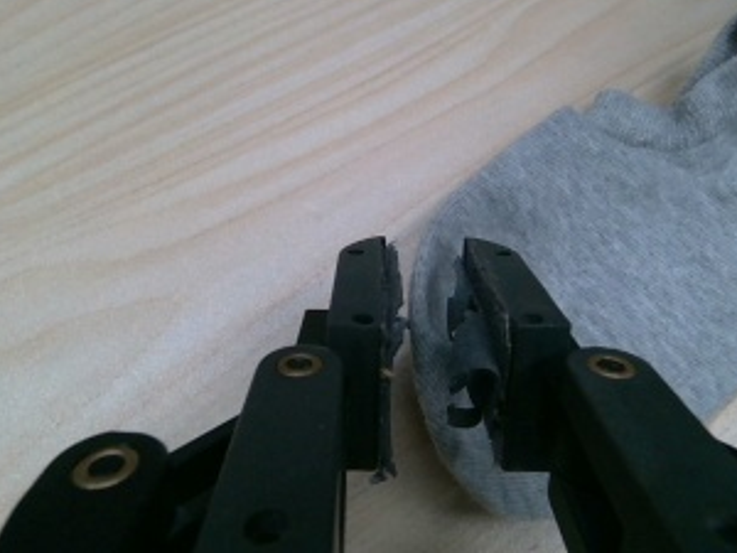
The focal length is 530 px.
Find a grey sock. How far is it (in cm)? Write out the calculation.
Position in the image: (696, 215)
Edges: (538, 126), (735, 389)
Span in pixels = √((735 - 538)² + (389 - 126)²) = 329 px
True span ≈ 7.7 cm
Depth = focal length × true span / span in pixels = 530 × 7.7 / 329 = 12.4 cm
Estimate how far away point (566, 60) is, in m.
0.171
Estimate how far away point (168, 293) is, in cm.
12.4
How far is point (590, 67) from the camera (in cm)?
17.0
